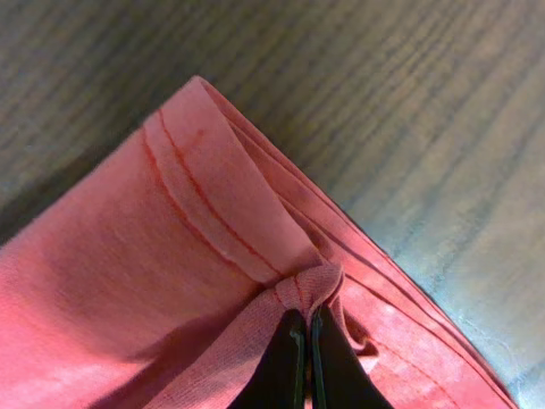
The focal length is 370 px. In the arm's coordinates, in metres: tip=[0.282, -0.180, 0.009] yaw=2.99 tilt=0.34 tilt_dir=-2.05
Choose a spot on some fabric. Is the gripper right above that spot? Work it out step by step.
Fabric: pixel (116, 314)
Spot straight below the gripper: (297, 307)
Gap right in the image: about -0.054 m
Gap up in the image: about 0.002 m
Image right, in the arm's axes = (cos(yaw), sin(yaw)) = (cos(2.99), sin(2.99)) = (-0.989, 0.151)
Image up, in the arm's axes = (-sin(yaw), cos(yaw)) = (-0.151, -0.989)
Move = gap right * image right + gap up * image up = -0.054 * (-0.989, 0.151) + 0.002 * (-0.151, -0.989) = (0.053, -0.010) m
New position = tip + move = (0.282, -0.180) + (0.053, -0.010) = (0.335, -0.190) m
Distance to move = sqrt(0.053^2 + (-0.010)^2) = 0.054 m
Lined up (within 0.02 m)? 0.054 >= 0.02, so no
